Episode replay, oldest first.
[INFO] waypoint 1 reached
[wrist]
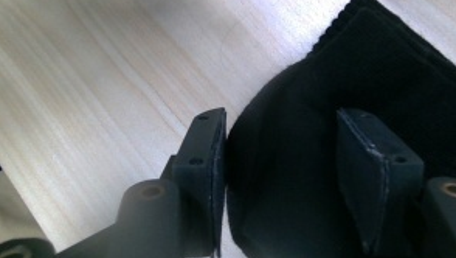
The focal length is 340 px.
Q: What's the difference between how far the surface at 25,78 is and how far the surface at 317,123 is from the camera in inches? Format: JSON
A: {"estimate_in": 2.9}
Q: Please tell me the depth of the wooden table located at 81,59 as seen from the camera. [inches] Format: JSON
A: {"estimate_in": 6.5}
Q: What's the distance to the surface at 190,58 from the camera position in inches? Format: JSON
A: {"estimate_in": 5.8}
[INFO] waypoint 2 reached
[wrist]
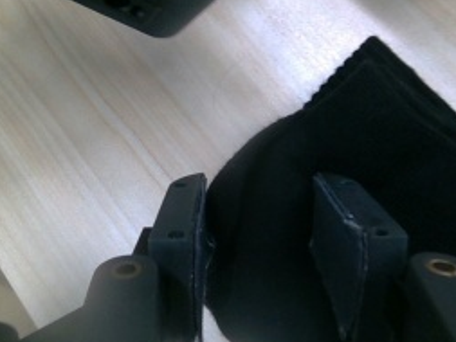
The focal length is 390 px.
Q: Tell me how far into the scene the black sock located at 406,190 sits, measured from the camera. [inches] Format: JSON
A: {"estimate_in": 3.9}
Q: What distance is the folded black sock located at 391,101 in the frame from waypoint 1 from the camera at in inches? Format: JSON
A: {"estimate_in": 3.7}
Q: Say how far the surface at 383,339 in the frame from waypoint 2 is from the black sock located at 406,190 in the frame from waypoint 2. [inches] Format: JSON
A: {"estimate_in": 1.6}
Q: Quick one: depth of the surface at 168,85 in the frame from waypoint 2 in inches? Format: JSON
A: {"estimate_in": 6.1}
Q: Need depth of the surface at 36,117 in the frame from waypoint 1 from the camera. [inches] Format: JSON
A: {"estimate_in": 6.8}
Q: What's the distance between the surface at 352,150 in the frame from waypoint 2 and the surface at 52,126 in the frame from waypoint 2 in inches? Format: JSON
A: {"estimate_in": 5.0}
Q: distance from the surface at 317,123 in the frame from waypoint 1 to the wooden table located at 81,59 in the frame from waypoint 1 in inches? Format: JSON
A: {"estimate_in": 4.8}
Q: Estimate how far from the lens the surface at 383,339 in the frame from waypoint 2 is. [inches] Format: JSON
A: {"estimate_in": 3.0}
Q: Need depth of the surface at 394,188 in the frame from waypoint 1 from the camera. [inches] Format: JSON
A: {"estimate_in": 2.7}
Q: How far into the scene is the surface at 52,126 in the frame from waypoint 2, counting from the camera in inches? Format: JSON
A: {"estimate_in": 6.6}
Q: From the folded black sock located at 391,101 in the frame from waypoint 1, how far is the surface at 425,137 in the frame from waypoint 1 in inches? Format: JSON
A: {"estimate_in": 0.5}
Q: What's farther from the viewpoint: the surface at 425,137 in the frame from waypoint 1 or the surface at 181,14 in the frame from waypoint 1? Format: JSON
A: {"estimate": "surface at 181,14 in the frame from waypoint 1"}
